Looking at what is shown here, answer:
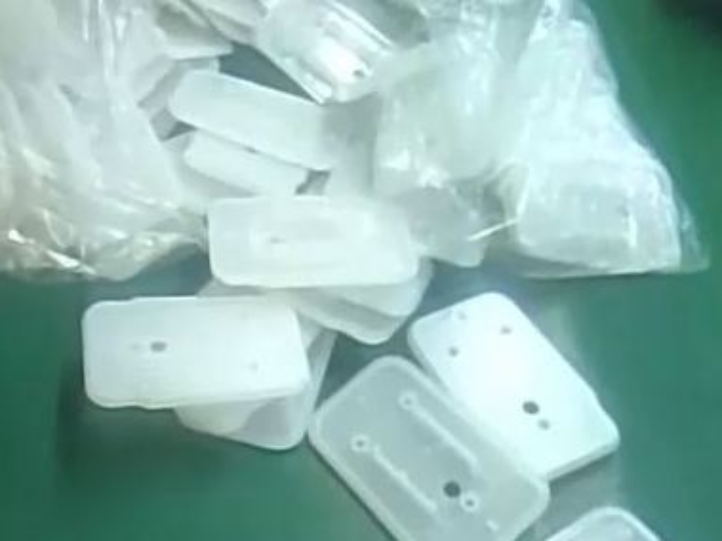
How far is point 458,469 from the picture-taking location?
0.344m

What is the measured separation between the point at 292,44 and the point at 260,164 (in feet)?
0.264

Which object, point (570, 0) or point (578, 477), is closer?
point (578, 477)

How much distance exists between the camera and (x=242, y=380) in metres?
0.338

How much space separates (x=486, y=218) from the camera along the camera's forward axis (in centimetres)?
38.7

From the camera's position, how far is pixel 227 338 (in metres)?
0.346

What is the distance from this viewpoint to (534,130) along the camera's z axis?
40.1cm

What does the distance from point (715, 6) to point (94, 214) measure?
0.323m

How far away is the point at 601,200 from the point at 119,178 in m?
0.171

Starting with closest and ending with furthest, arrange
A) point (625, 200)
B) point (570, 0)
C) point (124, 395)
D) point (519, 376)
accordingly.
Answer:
point (124, 395) → point (519, 376) → point (625, 200) → point (570, 0)

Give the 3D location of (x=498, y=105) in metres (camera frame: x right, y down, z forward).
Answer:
(0.049, -0.059, 0.398)

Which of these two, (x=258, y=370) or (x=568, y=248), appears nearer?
(x=258, y=370)

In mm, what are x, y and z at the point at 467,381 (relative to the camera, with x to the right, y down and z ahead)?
(34, 36, 366)

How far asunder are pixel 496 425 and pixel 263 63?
180mm

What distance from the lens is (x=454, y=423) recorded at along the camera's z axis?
353 millimetres

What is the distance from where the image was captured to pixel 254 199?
387 mm

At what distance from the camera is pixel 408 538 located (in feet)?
1.094

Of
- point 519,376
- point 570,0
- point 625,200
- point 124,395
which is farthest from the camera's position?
point 570,0

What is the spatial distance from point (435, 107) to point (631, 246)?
8.5 cm

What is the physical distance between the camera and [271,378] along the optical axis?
0.344 metres

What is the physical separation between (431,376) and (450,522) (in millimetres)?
48

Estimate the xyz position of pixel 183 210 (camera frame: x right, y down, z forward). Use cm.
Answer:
(-6.1, -2.1, 37.8)

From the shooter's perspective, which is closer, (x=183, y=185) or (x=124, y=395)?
(x=124, y=395)
